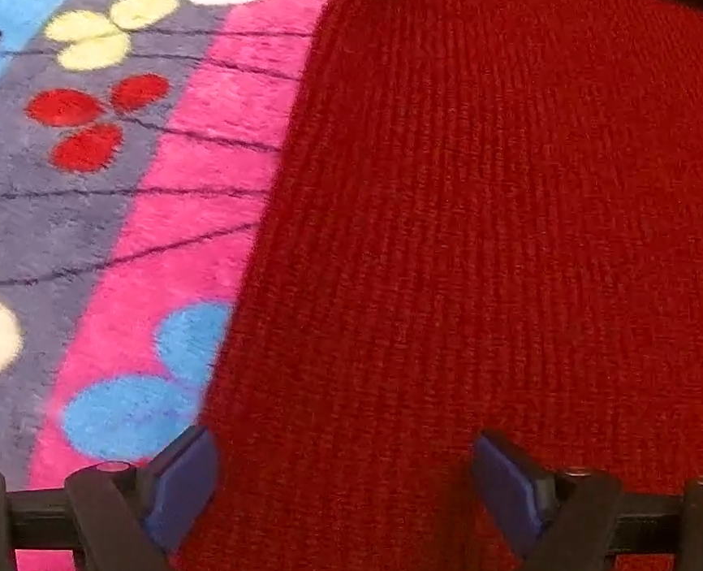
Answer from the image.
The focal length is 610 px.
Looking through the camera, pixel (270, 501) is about 5.9 inches away.
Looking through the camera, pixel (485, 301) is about 7.4 inches away.
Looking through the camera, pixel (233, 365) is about 6.7 inches away.
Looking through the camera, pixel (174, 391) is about 7.1 inches away.
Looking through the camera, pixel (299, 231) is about 7.7 inches away.
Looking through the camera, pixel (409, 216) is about 8.1 inches away.
